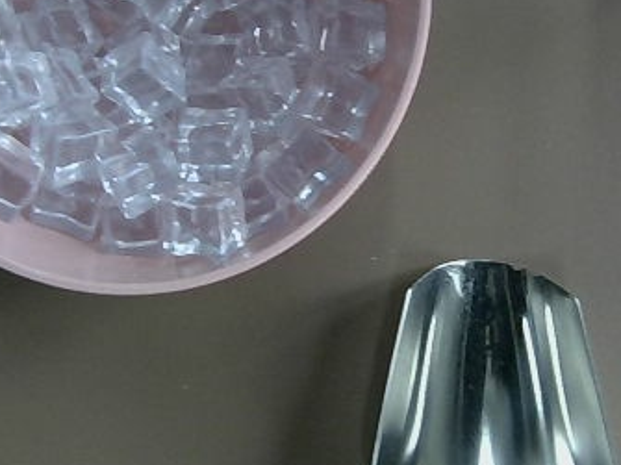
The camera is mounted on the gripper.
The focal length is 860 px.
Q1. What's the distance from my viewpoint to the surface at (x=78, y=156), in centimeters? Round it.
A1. 31

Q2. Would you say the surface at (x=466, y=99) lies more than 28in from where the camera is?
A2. No

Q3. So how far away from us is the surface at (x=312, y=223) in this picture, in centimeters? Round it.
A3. 28

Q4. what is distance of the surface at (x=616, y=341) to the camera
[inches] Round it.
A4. 14

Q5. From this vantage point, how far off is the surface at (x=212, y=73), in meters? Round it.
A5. 0.32

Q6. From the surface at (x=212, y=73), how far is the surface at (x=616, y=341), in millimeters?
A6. 205

